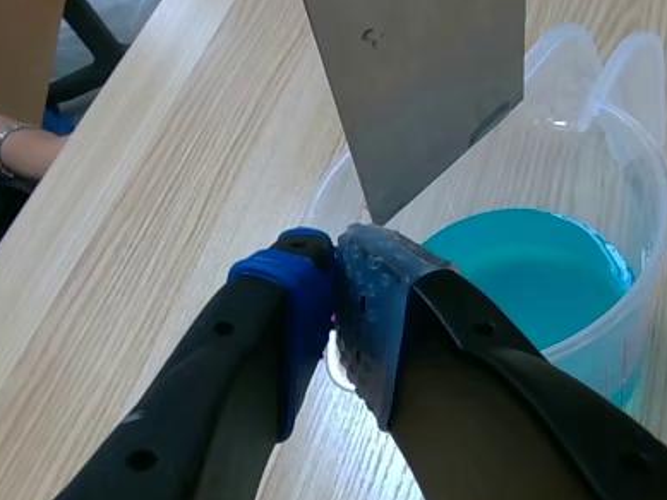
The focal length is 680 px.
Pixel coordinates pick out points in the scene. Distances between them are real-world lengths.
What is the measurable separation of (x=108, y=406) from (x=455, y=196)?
176 millimetres

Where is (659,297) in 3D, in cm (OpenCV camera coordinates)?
(10.9, 1.6, 23.5)

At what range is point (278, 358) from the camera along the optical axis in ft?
0.34

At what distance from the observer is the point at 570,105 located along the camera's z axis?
19.4cm

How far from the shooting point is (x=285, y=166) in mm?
336

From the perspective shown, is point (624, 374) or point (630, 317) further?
point (624, 374)

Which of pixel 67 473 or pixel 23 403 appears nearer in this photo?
pixel 67 473

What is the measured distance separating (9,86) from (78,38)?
625 mm

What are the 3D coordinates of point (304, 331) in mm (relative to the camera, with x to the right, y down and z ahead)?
(-5, 14, 114)

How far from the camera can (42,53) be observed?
4.100 ft

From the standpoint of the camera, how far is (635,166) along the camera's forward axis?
18.2cm

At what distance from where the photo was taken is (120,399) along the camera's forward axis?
11.48 inches

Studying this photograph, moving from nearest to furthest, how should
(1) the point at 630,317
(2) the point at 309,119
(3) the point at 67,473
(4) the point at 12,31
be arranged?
(1) the point at 630,317 → (3) the point at 67,473 → (2) the point at 309,119 → (4) the point at 12,31

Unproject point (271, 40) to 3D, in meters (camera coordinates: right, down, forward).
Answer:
(-0.037, -0.127, 0.401)

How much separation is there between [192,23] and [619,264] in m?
0.34

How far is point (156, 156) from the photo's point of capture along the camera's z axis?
37.8cm

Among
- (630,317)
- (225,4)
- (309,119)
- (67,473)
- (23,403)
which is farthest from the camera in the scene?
(225,4)

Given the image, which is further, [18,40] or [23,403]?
[18,40]

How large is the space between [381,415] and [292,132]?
25.0 centimetres

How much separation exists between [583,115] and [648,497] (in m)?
0.14

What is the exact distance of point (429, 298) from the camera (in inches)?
3.87

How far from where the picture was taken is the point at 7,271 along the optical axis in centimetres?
37.2
